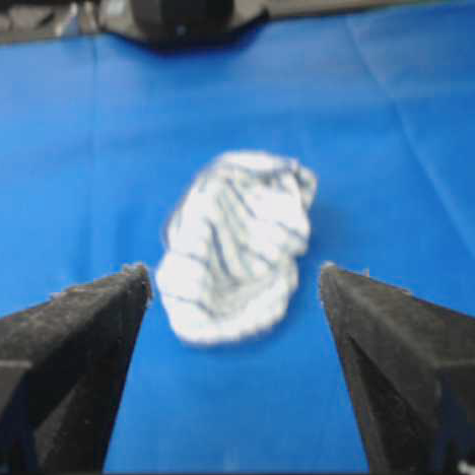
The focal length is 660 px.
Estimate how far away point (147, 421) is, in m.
0.374
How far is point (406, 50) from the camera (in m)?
0.707
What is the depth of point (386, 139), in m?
0.581
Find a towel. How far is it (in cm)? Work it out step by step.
Location: (234, 245)
Edge pixels: (165, 234), (296, 264)
Size in pixels = sqrt((296 - 165)^2 + (264 - 234)^2) = 134 px
Real size: about 9.5 cm
Depth = focal length * real size / size in pixels = 660 * 9.5 / 134 = 46.8 cm
